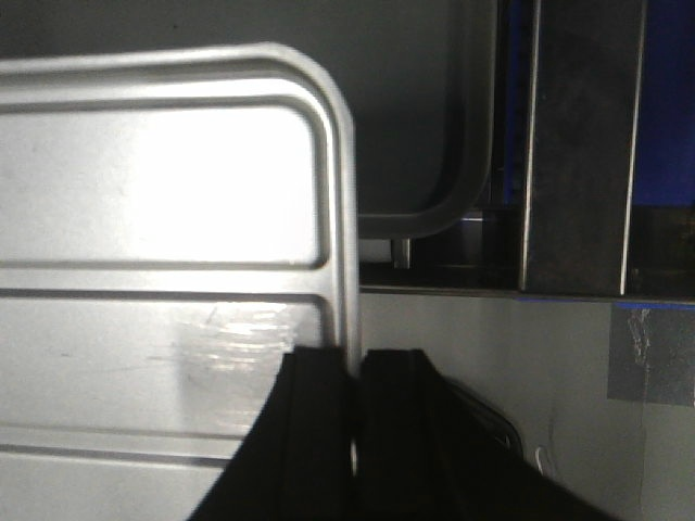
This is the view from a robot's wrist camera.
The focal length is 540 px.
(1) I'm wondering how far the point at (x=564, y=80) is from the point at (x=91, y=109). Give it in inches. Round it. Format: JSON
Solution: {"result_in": 8}
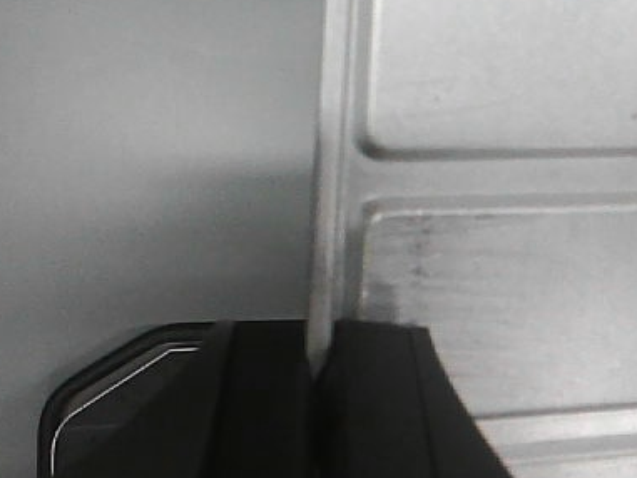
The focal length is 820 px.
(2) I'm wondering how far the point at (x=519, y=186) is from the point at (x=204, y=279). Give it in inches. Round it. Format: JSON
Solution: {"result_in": 35}
